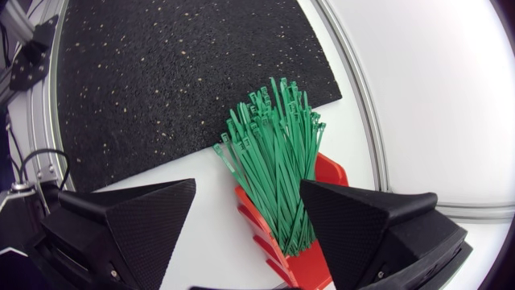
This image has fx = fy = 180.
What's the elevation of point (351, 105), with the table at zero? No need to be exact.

0 inches

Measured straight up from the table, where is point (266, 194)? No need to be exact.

3 inches

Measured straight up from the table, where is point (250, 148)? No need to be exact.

4 inches

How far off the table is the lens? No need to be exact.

12 inches

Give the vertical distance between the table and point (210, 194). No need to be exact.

0 inches

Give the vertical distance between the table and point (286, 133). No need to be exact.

4 inches

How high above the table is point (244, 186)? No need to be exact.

3 inches

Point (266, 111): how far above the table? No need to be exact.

4 inches

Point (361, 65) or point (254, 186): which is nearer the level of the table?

point (361, 65)

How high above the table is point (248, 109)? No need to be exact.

3 inches

